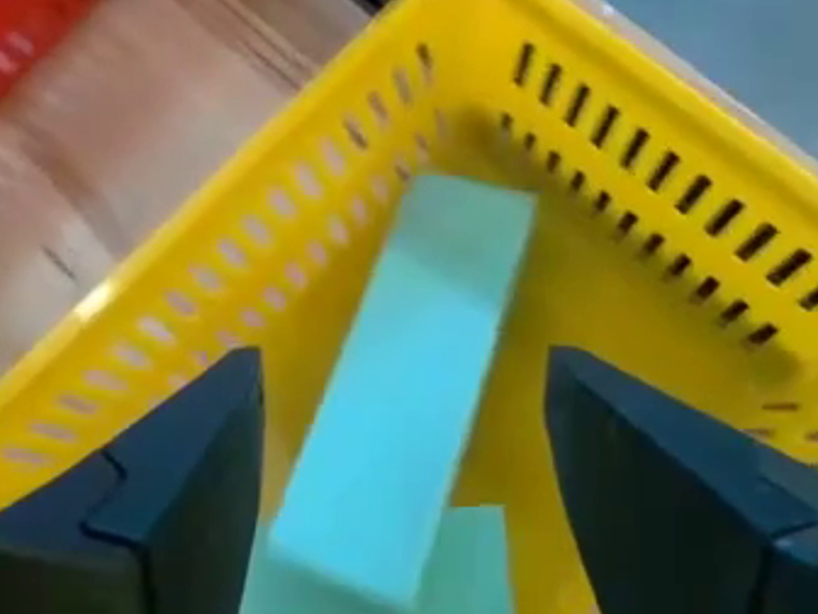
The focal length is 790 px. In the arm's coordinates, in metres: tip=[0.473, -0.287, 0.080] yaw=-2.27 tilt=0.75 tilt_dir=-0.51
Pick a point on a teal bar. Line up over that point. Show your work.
Teal bar: pixel (402, 391)
Going straight down, the gripper lands at: (437, 433)
Offset right in the picture: about -0.006 m
Offset up in the picture: about 0.009 m
Picture right, in the arm's axes = (cos(yaw), sin(yaw)) = (cos(-2.27), sin(-2.27)) = (-0.644, -0.765)
Picture up, in the arm's axes = (-sin(yaw), cos(yaw)) = (0.765, -0.644)
Move = offset right * picture right + offset up * picture up = -0.006 * (-0.644, -0.765) + 0.009 * (0.765, -0.644) = (0.011, -0.001) m
Target = tip + move = (0.473, -0.287) + (0.011, -0.001) = (0.484, -0.288) m
Length of the move = sqrt(0.011^2 + (-0.001)^2) = 0.011 m
Lined up to begin with (within 0.02 m)? 0.011 < 0.02, so yes
